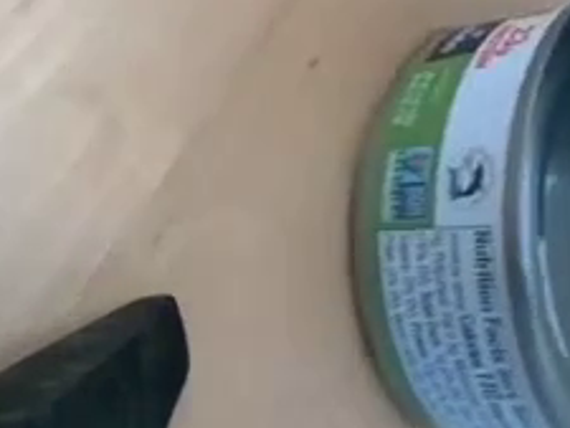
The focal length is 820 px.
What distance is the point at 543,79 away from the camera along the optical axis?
11.7cm

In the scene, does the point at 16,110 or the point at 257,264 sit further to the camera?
the point at 257,264

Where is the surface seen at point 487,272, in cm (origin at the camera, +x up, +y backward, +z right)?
(-0.8, -11.4, 2.9)

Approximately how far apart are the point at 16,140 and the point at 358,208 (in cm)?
5.6

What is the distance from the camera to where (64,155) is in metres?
0.095

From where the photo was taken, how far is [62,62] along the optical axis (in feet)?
0.312

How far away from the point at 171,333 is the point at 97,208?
0.70 inches

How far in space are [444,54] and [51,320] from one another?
0.245 feet

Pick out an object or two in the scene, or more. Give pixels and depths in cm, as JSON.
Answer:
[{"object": "tin", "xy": [543, 244], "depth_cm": 11.5}]

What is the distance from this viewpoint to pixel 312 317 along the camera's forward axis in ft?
0.401

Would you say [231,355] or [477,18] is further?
[477,18]

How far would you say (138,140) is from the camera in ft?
0.334

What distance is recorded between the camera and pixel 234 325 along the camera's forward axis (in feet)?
0.367

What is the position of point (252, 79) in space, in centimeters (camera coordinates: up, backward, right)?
(1.9, -11.4, -0.4)

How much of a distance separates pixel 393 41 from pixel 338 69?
1.5 centimetres

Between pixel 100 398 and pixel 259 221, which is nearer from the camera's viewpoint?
pixel 100 398

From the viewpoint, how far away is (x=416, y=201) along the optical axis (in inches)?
4.82

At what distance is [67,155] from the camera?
0.313 feet
